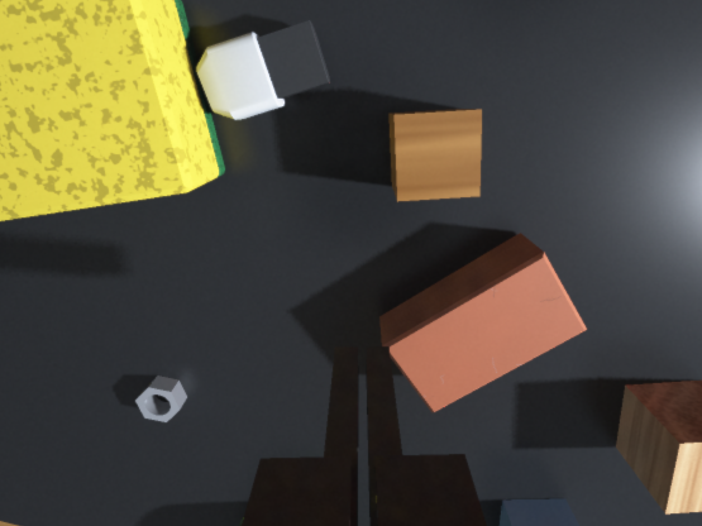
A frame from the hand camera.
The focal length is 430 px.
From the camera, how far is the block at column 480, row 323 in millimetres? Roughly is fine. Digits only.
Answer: 150
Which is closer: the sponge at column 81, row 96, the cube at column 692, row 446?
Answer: sponge
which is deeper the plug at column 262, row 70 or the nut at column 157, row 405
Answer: nut
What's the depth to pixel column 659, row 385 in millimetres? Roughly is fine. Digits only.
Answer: 185
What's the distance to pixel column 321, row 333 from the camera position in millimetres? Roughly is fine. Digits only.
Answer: 182
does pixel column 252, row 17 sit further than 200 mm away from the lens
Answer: no
